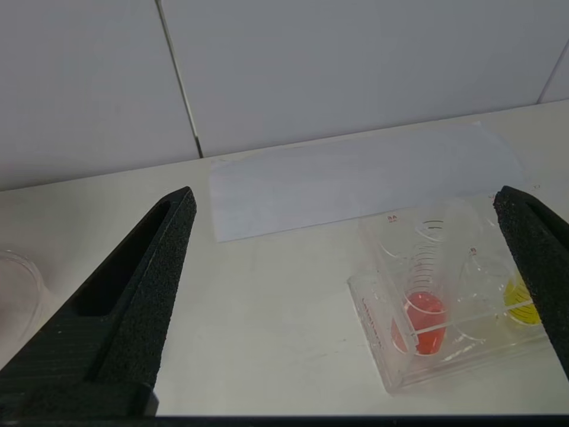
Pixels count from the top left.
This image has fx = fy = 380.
**Question:** Camera-to-white sheet range (cm)?
**Answer:** About 36.2 cm

**Question:** How long is the white sheet please (cm)?
**Answer:** About 30.9 cm

